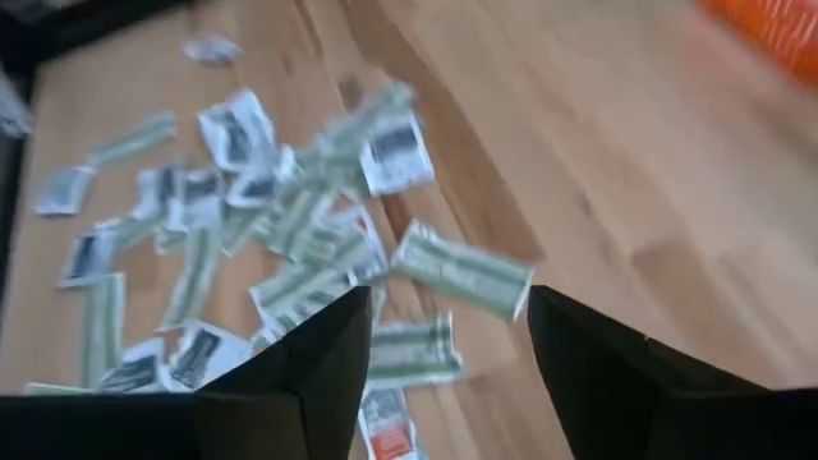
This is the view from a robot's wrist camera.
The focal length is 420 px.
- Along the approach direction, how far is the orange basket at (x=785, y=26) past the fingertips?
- 213 mm more.
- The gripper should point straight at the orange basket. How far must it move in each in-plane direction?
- The offset is 238 mm right and 87 mm up.
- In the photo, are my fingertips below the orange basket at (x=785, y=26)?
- Yes.
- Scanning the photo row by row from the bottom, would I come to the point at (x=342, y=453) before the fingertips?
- Yes.
